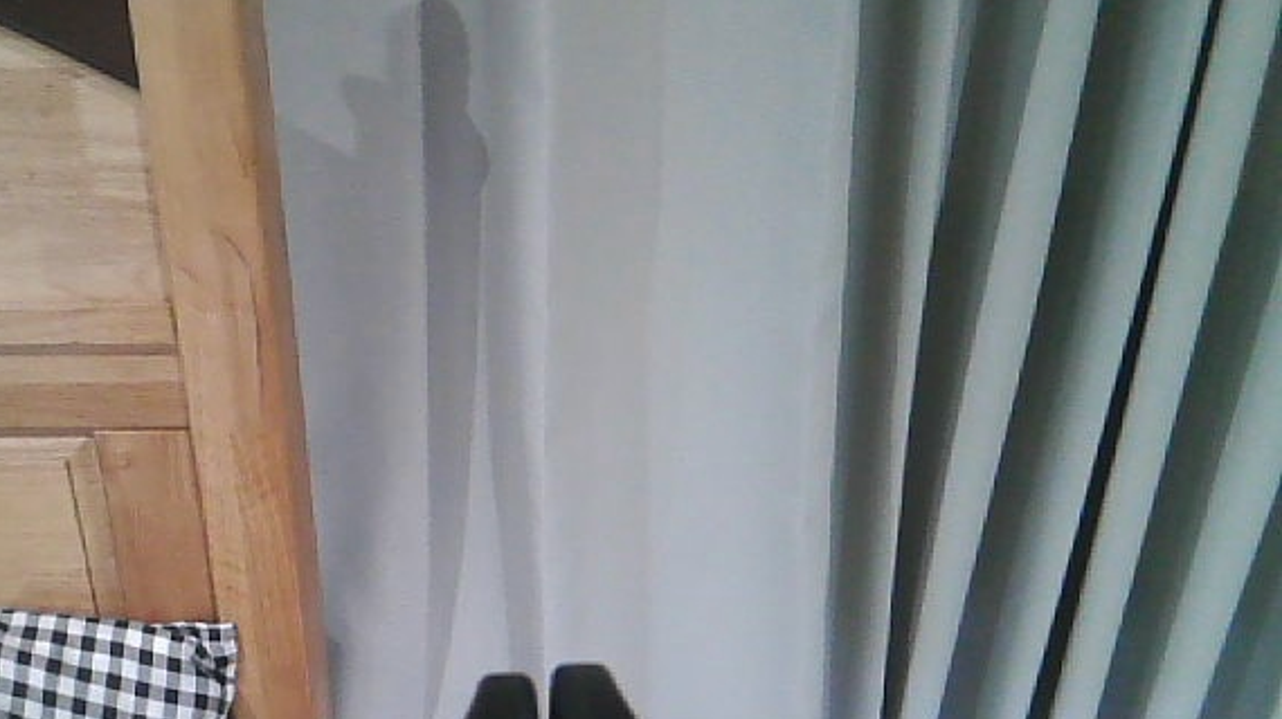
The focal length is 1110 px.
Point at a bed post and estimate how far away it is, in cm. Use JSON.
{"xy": [194, 23], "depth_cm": 63.1}
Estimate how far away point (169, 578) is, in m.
0.78
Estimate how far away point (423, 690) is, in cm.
92.0
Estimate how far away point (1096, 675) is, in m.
1.03
